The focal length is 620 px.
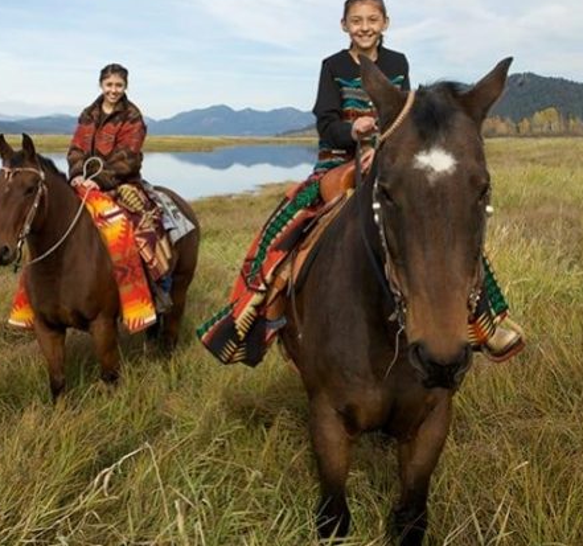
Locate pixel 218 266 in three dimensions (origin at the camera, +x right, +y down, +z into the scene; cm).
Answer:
(-119, -11, 1010)

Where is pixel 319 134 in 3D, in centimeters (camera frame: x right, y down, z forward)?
(16, -81, 362)

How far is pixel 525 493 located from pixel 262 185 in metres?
37.1

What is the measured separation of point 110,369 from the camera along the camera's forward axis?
199 inches

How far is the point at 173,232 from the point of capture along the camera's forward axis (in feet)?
19.6

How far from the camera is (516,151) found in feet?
150

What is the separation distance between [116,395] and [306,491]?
1.78 meters

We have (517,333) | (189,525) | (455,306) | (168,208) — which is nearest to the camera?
(455,306)

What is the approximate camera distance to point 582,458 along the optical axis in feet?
10.6

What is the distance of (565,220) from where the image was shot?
9427 mm

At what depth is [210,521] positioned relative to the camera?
109 inches

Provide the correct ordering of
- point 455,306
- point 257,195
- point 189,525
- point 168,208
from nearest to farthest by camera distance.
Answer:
1. point 455,306
2. point 189,525
3. point 168,208
4. point 257,195

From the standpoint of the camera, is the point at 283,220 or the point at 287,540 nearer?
the point at 287,540

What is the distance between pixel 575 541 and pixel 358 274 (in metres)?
1.50

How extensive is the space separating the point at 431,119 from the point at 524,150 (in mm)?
47917

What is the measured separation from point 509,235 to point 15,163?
232 inches

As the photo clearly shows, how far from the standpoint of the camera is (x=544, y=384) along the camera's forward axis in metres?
4.19

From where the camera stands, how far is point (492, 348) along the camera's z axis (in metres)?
3.19

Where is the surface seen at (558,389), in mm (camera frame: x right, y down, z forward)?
(1732, 754, 4199)

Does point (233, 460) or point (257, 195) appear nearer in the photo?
point (233, 460)

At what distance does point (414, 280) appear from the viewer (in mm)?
1809

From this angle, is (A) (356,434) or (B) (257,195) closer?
(A) (356,434)

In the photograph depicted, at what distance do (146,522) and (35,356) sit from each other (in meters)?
3.35
